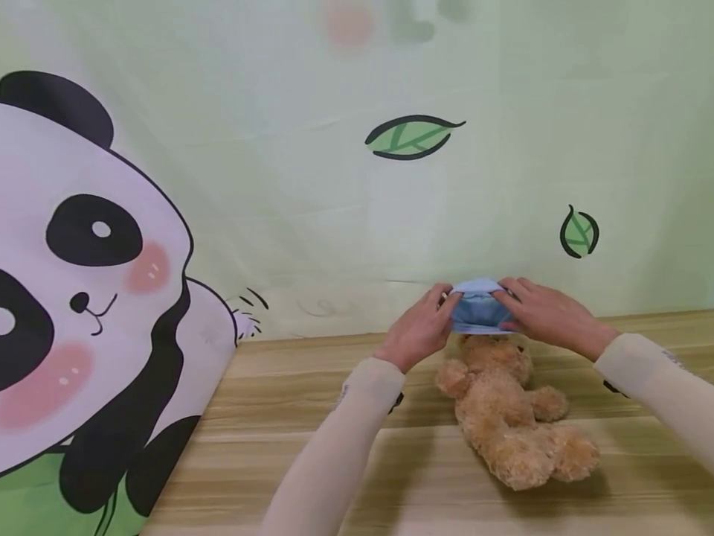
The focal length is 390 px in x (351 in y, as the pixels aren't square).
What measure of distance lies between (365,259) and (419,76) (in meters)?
0.329

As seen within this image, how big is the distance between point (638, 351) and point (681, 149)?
0.337 meters

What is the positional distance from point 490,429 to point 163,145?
62.6cm

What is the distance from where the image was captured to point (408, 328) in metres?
0.544

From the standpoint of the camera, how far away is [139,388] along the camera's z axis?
59.4 cm

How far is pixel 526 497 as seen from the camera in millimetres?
496

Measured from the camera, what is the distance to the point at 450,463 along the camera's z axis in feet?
1.835

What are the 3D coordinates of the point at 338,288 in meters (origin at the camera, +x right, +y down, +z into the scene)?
(-0.033, 0.043, 0.741)

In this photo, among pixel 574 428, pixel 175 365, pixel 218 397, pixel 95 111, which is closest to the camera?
pixel 574 428

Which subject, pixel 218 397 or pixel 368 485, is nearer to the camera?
pixel 368 485

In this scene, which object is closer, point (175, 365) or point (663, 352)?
point (663, 352)

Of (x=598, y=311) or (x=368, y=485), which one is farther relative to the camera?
(x=598, y=311)

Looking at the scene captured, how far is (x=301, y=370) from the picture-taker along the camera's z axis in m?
0.801

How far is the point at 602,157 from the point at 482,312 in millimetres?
320

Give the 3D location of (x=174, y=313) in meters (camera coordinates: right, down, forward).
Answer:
(-0.311, 0.088, 0.698)

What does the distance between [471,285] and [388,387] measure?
21.4 cm

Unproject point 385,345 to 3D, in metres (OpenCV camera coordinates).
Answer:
(0.041, 0.122, 0.541)

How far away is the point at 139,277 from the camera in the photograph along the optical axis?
61.9cm

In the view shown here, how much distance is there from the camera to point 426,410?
2.115 feet

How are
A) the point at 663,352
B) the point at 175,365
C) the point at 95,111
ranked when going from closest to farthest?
the point at 663,352 < the point at 95,111 < the point at 175,365

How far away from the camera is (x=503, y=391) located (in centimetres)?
55.6

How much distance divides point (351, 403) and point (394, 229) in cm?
32.1

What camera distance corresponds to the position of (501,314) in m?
0.642
